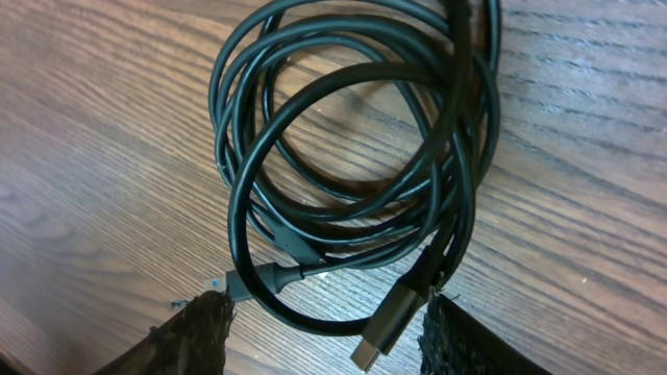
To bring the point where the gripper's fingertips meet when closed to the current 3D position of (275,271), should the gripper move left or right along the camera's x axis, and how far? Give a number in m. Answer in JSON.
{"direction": "left", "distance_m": 0.025}

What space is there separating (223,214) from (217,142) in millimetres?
47

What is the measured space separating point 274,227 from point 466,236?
0.084 m

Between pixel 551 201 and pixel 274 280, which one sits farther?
pixel 274 280

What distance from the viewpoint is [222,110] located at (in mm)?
150

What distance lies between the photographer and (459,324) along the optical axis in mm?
73

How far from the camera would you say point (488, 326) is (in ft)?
0.461

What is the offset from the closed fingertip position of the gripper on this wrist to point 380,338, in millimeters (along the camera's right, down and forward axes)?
(15, 10, 3)

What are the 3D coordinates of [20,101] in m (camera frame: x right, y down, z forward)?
(-0.212, -0.057, 0.228)

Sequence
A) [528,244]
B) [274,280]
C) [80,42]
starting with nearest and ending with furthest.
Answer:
1. [528,244]
2. [274,280]
3. [80,42]

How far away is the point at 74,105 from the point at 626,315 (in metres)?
0.296

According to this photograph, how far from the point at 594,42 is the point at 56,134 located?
11.40 inches

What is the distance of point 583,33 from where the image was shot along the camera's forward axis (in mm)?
107

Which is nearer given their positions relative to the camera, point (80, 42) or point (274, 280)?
point (274, 280)

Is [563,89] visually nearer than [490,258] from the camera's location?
Yes

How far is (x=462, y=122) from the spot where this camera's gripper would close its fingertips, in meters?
0.069

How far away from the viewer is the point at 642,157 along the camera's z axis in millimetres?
108

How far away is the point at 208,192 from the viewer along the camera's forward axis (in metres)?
0.182

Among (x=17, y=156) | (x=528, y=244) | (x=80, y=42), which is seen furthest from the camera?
(x=17, y=156)

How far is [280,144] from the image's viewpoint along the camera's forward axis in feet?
0.510

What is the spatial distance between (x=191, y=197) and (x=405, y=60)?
0.136 metres

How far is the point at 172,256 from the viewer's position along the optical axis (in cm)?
20.6

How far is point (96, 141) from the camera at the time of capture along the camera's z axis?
0.208 m

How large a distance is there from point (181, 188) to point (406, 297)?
0.142 metres

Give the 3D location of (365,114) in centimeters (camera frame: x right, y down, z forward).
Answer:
(1.4, -3.0, 14.0)

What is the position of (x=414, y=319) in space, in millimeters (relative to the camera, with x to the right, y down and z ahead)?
(38, 61, 153)

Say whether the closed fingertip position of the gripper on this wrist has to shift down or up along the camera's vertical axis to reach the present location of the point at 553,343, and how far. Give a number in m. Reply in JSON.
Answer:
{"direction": "down", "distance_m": 0.027}
